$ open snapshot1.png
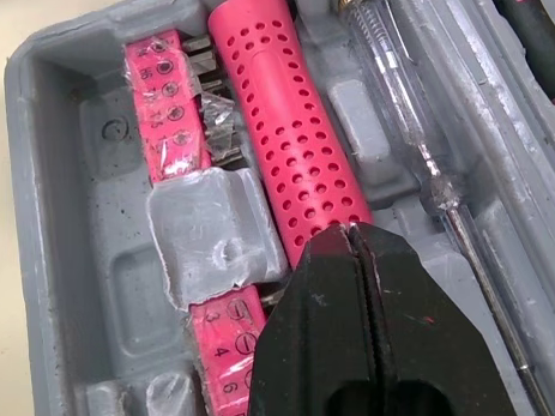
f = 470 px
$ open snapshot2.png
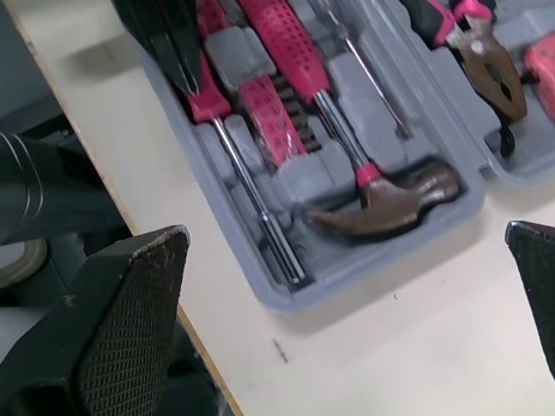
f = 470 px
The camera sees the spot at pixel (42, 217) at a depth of 43.3 cm.
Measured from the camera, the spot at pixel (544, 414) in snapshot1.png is 9.3 cm away.
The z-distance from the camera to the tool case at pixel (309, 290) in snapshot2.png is 20.9 cm.
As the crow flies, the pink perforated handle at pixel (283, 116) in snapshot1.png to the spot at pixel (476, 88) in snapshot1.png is 4.8 cm.
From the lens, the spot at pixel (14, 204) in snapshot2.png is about 39.6 cm away.
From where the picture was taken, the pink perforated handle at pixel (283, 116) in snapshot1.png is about 11.9 cm away.
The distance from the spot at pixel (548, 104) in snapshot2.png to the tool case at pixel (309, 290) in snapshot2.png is 15.8 cm.
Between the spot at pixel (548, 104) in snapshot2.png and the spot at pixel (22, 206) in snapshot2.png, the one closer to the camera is the spot at pixel (548, 104) in snapshot2.png.
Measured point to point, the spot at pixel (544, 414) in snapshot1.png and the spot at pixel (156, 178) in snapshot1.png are 10.3 cm apart.
